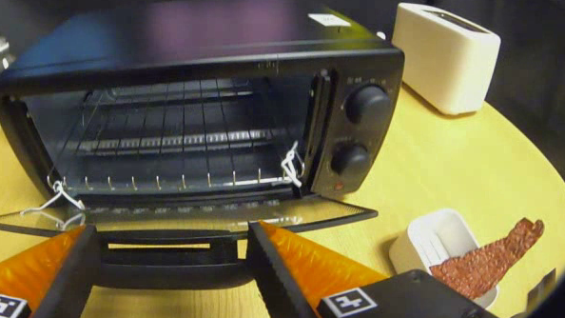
- the black toaster oven seen at (209, 65) range from camera: 179 mm
- depth of the small bottle seen at (0, 54): 239 mm
- farther from viewpoint the surface at (46, 290) vs the surface at (379, 113): The surface at (379, 113)
- measured distance the surface at (152, 295) to the surface at (379, 113): 247 mm
